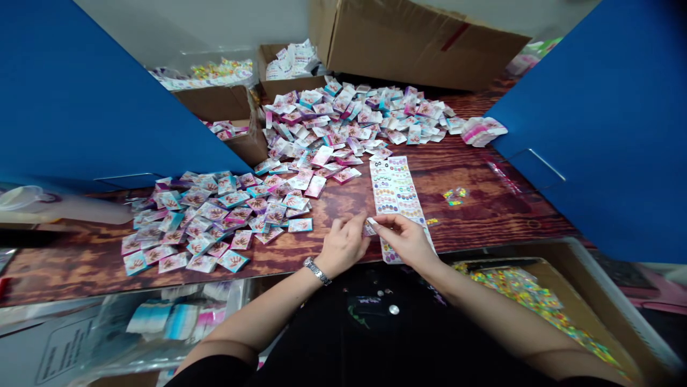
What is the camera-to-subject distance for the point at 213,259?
0.40 m

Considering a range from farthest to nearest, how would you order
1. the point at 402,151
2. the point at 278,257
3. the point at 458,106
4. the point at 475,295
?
the point at 458,106 > the point at 402,151 > the point at 278,257 > the point at 475,295

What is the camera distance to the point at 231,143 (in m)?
0.42

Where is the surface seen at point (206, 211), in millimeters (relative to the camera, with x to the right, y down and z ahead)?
(-312, 59, 396)

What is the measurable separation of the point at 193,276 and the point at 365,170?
0.58 meters

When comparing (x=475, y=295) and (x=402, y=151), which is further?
(x=402, y=151)

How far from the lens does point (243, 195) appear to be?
0.43 metres

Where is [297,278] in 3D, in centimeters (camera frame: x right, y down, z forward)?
(-6.8, 18.8, 27.6)

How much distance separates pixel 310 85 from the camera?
0.66 metres

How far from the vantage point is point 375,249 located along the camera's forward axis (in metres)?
0.42

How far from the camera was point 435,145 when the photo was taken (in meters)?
0.59

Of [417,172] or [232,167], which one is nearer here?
[232,167]

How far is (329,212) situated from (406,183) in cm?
24.5

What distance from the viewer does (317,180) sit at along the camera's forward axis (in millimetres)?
493

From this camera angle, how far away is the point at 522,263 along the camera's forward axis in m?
0.49

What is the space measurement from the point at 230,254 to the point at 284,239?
12.9cm

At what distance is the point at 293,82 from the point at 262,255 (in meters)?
0.80

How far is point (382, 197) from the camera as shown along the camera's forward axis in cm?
45.6

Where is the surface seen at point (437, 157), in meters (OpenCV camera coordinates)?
(0.337, -0.160, 0.565)

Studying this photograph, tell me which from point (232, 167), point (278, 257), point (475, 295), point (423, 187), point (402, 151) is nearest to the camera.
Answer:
point (475, 295)

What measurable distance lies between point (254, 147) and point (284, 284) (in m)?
0.43

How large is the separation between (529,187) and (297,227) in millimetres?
697
